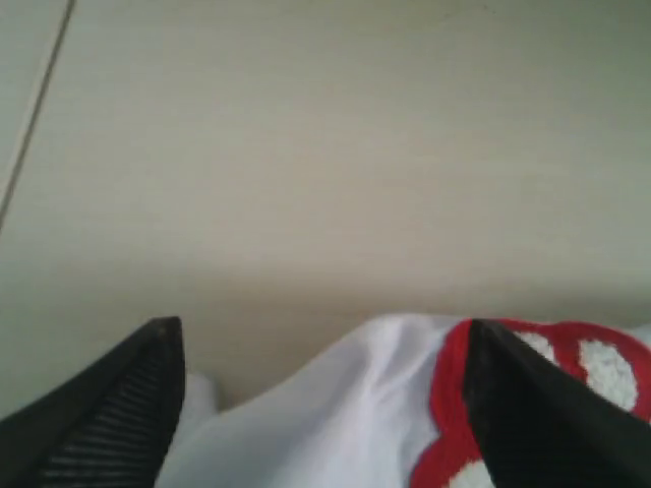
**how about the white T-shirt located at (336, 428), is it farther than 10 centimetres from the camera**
Yes

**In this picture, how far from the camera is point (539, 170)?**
Looks like 21.3 centimetres.

